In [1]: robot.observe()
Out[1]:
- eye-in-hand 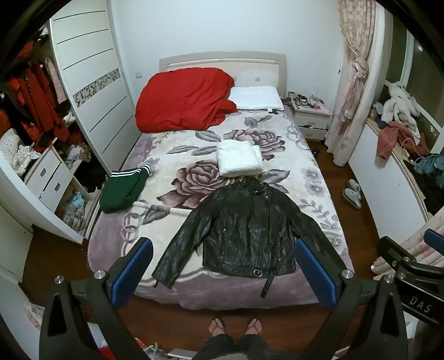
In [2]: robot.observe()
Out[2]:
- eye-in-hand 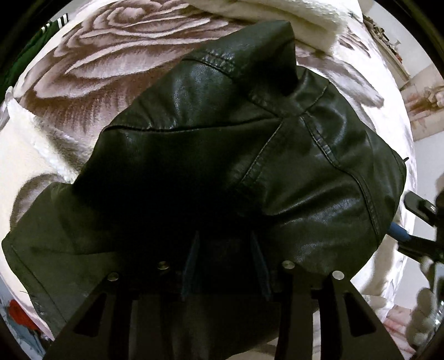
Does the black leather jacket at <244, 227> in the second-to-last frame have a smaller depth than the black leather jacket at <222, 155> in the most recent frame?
No.
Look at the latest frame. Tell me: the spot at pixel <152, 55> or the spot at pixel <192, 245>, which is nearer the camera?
The spot at pixel <192, 245>.
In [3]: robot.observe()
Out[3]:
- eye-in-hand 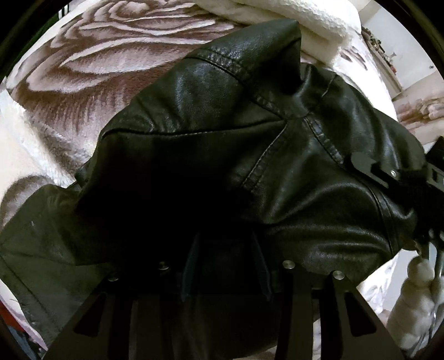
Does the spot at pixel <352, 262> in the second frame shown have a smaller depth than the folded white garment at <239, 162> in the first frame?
Yes.
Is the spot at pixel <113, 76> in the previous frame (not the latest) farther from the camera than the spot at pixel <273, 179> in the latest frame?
Yes.
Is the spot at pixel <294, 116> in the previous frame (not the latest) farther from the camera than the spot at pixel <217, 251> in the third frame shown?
Yes.
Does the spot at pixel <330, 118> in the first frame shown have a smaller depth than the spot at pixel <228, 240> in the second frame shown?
No.
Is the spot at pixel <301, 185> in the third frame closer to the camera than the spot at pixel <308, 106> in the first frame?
Yes.
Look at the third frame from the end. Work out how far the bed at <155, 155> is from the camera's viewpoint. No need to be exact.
1.2 metres.
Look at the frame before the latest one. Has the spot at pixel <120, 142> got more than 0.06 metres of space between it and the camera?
Yes.
